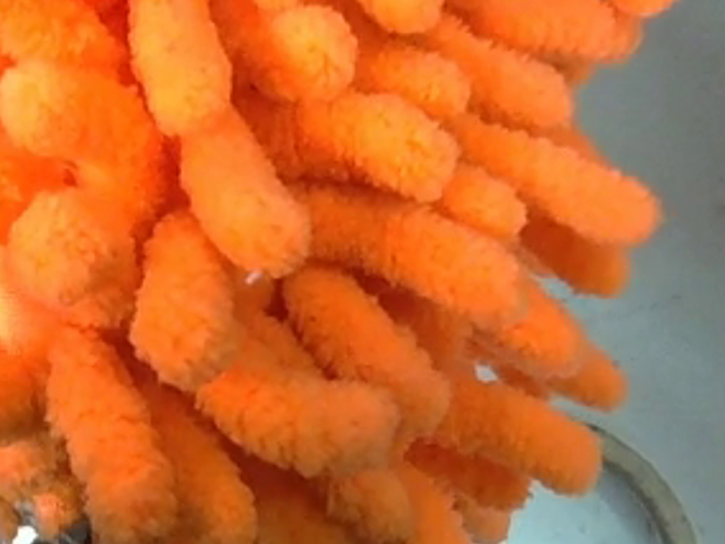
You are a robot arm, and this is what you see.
### If you measured from the camera, how much farther would the surface at <550, 187> be than the surface at <156, 471>? Answer in inches. No need to be exact.
1 inch

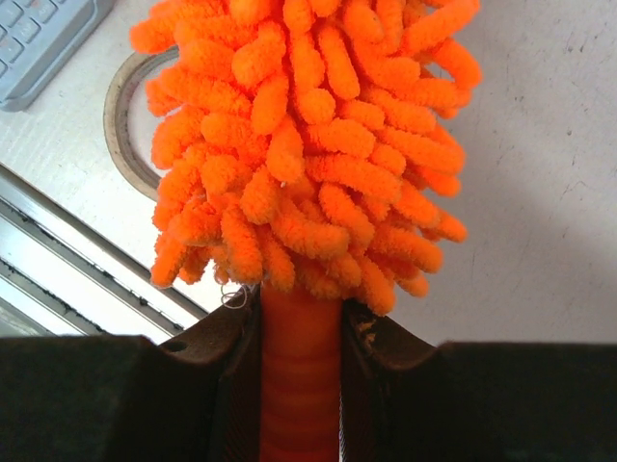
### If you measured from the camera, how much farther would the surface at <604, 290> be than the surface at <163, 241>? Answer in inches. No need to be exact.
5 inches

